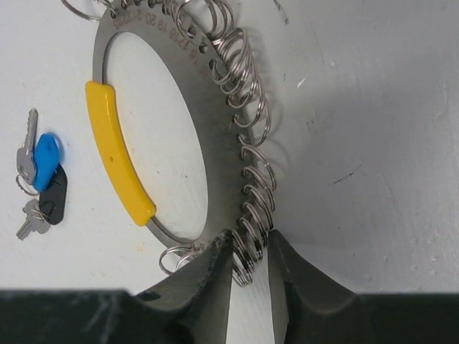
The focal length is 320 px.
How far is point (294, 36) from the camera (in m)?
0.12
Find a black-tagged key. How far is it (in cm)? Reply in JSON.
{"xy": [52, 199], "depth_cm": 21.5}
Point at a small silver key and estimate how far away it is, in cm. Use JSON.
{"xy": [35, 222], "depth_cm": 23.5}
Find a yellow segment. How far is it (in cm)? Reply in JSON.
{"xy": [132, 195], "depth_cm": 17.7}
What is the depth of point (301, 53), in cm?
12.0
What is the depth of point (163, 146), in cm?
16.2
